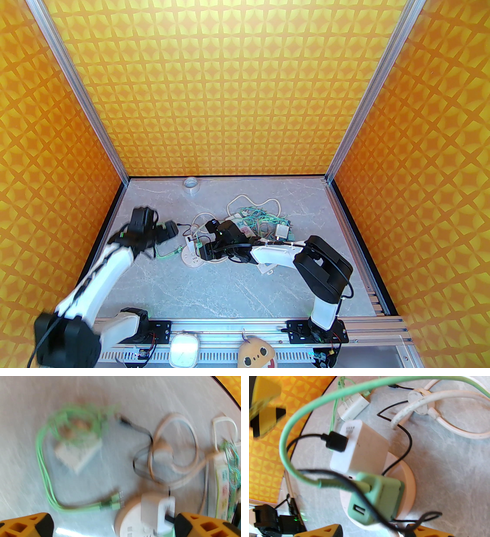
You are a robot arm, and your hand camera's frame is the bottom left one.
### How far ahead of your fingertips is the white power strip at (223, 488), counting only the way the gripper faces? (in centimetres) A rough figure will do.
13

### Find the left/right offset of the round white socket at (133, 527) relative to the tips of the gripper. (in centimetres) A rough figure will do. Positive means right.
+5

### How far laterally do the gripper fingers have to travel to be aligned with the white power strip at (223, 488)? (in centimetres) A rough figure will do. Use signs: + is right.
+31

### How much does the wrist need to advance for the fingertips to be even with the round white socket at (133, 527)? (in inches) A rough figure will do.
3

